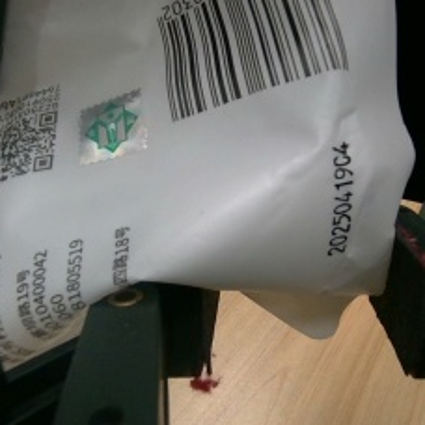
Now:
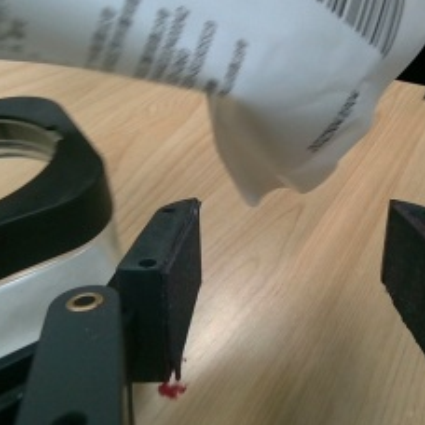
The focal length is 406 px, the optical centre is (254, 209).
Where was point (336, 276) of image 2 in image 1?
out of view
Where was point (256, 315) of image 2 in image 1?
out of view
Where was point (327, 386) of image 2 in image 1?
out of view
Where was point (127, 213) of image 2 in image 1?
hidden
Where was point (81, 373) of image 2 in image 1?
on the gripper
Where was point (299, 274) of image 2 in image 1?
out of view
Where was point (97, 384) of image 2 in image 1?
on the gripper
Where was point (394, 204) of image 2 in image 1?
on the gripper
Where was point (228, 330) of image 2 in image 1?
out of view
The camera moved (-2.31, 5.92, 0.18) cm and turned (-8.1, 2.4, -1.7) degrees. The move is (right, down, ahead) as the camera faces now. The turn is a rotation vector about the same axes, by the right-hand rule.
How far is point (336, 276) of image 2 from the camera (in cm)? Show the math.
Same point in image 1: out of view, so can't triangulate
Depth by eye ~ 18.7 cm
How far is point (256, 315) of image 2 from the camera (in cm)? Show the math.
Same point in image 1: out of view, so can't triangulate
Depth by eye ~ 16.8 cm
